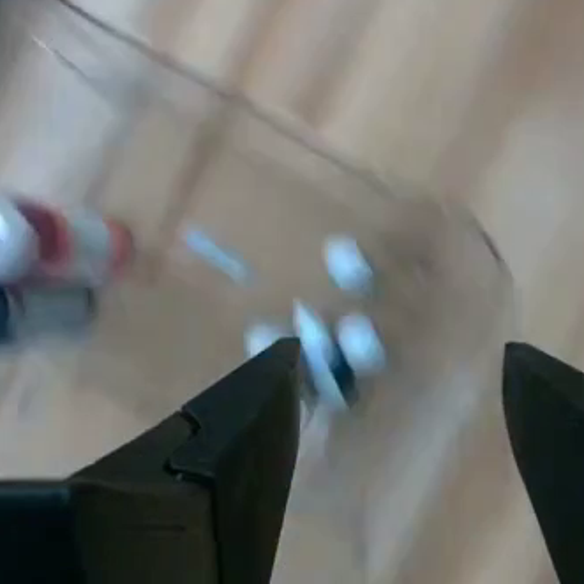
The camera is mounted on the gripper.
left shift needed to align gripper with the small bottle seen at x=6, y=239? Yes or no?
Yes
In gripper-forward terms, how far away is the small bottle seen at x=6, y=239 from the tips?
100 mm
